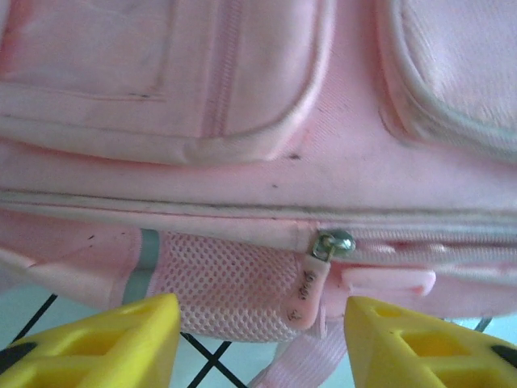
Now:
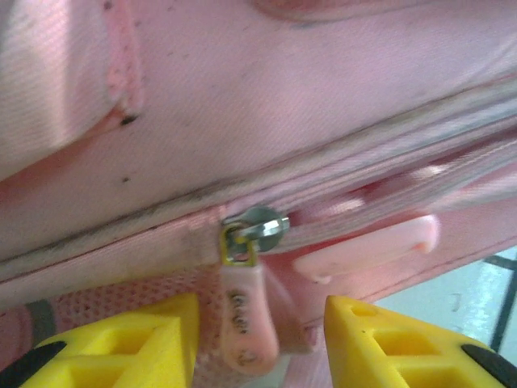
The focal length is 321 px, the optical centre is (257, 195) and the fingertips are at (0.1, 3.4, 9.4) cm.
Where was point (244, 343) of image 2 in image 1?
[299, 306]
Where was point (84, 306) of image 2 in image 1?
[186, 249]
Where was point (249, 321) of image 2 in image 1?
[309, 293]
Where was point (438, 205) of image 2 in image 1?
[439, 269]
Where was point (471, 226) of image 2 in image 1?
[451, 293]
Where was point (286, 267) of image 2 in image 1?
[336, 272]
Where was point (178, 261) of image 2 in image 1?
[283, 243]
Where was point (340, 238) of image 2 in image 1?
[377, 266]
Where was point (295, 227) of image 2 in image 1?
[358, 249]
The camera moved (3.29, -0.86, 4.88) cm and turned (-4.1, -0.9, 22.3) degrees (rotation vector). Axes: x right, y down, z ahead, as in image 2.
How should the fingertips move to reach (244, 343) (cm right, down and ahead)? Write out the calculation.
Match in image 1: (299, 306)
Lens distortion: small
Corrected for the turn = (299, 306) rotated by (4.1, 0.9, -22.3) degrees = (337, 257)
Shift in x = 337 - 244 = 93 px
Pixels from centre = 337 - 257 = 80 px
Depth = (focal length · move right - pixels from centre · move ahead) / shift = (321 · 3.29 - 80 · 4.88) / 93 = (1056.09 - 390.4) / 93 = 665.69 / 93 = 7.2 cm
Right of the camera = (x - centre x) · depth / focal length = (244 - 257) · 7.2 / 321 = -0.3 cm
Down from the camera = (y - centre y) · depth / focal length = (343 - 195) · 7.2 / 321 = 3.3 cm
From the fingertips = (right, down, depth) - fingertips = (-0.3, 3.3, 7.2) - (0.1, 3.4, 9.4) = (-0.4, -0.1, -2.2) cm
Is that point where the fingertips would close? maybe
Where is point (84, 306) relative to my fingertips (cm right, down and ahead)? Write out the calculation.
Match in image 1: (186, 249)
Lens distortion: small
Corrected for the turn = (186, 249) rotated by (4.1, 0.9, -22.3) degrees = (213, 248)
Shift in x = 213 - 84 = 129 px
Pixels from centre = 213 - 257 = -44 px
Depth = (focal length · move right - pixels from centre · move ahead) / shift = (321 · 3.29 - (-44) · 4.88) / 129 = (1056.09 - (-214.72)) / 129 = 1270.81 / 129 = 9.9 cm
Right of the camera = (x - centre x) · depth / focal length = (84 - 257) · 9.9 / 321 = -5.3 cm
Down from the camera = (y - centre y) · depth / focal length = (306 - 195) · 9.9 / 321 = 3.4 cm
From the fingertips = (right, down, depth) - fingertips = (-5.3, 3.4, 9.9) - (0.1, 3.4, 9.4) = (-5.4, 0.0, 0.5) cm
Is that point where the fingertips would close? no
